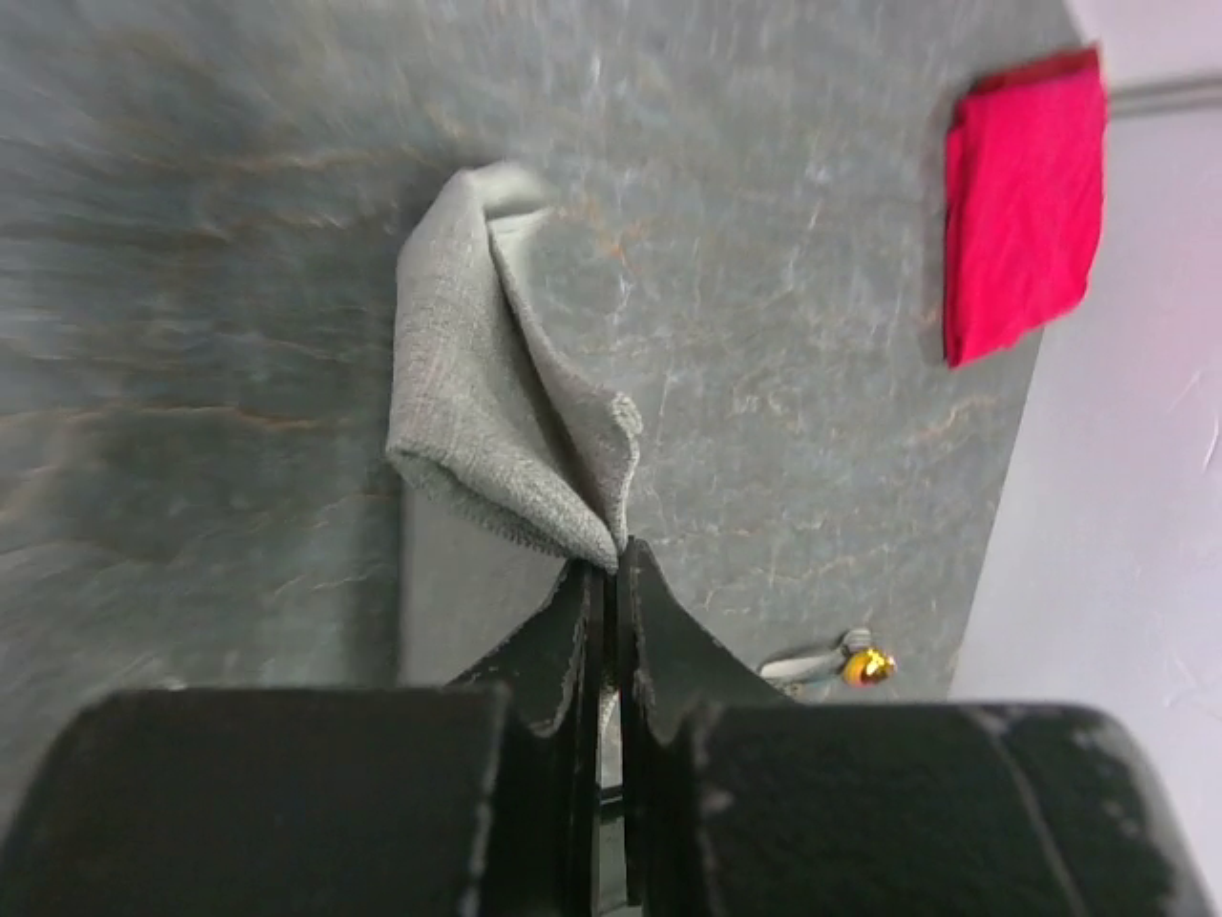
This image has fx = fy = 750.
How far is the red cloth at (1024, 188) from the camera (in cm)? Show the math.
Actual size ~ 22.4 cm
Edges: (1021, 332), (1027, 65)
Size in the image = sqrt((1027 - 1021)**2 + (332 - 65)**2) = 267 px
Depth = focal length * actual size / size in the image = 750 * 22.4 / 267 = 62.9 cm
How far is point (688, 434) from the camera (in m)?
0.44
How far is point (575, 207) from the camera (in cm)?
35.1
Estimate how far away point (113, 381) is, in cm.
24.0
